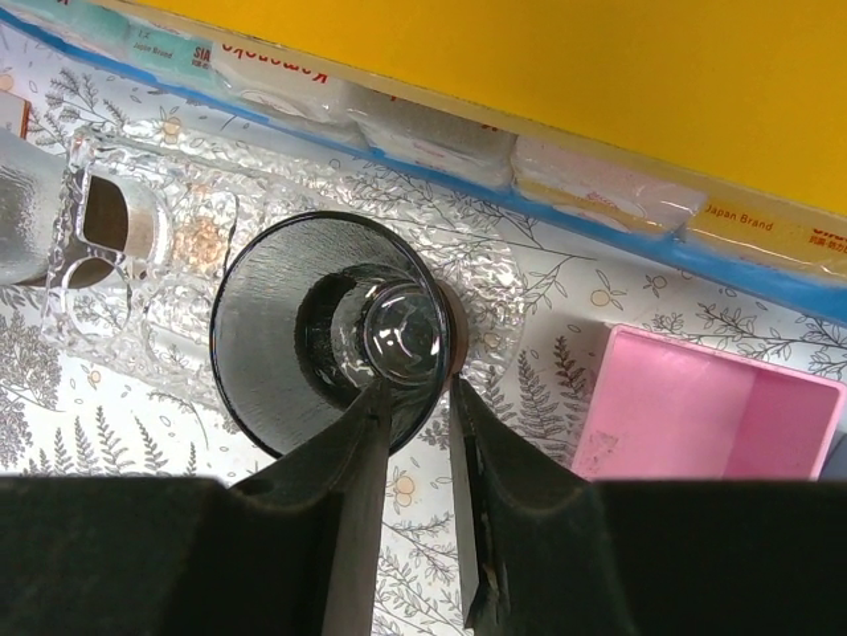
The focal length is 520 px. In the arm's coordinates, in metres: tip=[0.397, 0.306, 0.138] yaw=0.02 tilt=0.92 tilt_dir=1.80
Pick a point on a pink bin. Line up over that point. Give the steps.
Pink bin: pixel (680, 410)
Going straight down, the gripper lands at: (484, 365)
Error right in the picture ~ 0.092 m
Error up in the picture ~ -0.019 m
Picture right, in the arm's axes = (cos(yaw), sin(yaw)) = (cos(0.02), sin(0.02)) = (1.000, 0.020)
Picture up, in the arm's axes = (-sin(yaw), cos(yaw)) = (-0.020, 1.000)
Move = error right * picture right + error up * picture up = 0.092 * (1.000, 0.020) + (-0.019) * (-0.020, 1.000) = (0.092, -0.017) m
Goal = tip + move = (0.397, 0.306) + (0.092, -0.017) = (0.489, 0.289) m
Length of the move = sqrt(0.092**2 + (-0.017)**2) = 0.094 m
Lined up already (within 0.02 m)? 0.094 >= 0.02, so no
